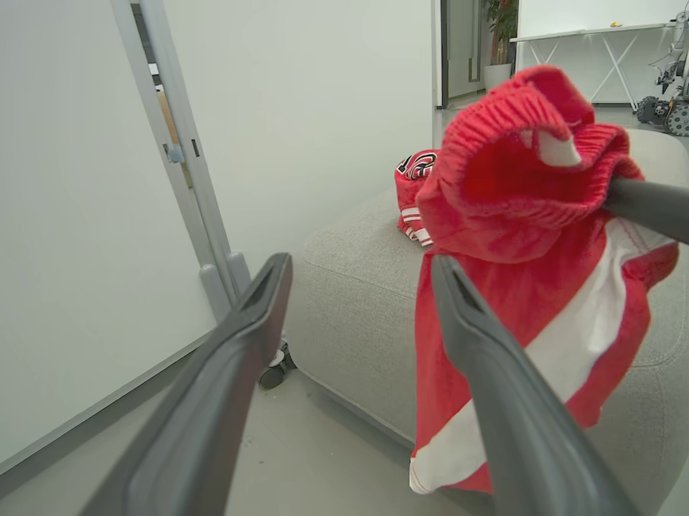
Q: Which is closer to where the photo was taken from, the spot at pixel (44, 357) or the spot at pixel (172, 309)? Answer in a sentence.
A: Of the spot at pixel (44, 357) and the spot at pixel (172, 309), nearest the camera position is the spot at pixel (44, 357).
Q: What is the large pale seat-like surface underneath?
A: The bunched red cloth with black and white markings in the background is resting on top of it.
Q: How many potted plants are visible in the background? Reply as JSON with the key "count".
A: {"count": 1}
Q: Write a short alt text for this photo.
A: Red and white clothing held near a gripper
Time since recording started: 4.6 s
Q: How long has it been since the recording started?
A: It has been 4.6 s since the recording started.
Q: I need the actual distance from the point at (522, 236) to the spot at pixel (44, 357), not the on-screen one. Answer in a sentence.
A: Taking depth into account, the point at (522, 236) and the spot at pixel (44, 357) are 74.6 cm apart.
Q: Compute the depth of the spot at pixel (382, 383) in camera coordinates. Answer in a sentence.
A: Relative to the camera, the spot at pixel (382, 383) sits at a depth of 47.6 cm.
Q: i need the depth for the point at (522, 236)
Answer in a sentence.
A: From where the picture was taken, the point at (522, 236) is about 15.2 cm away.
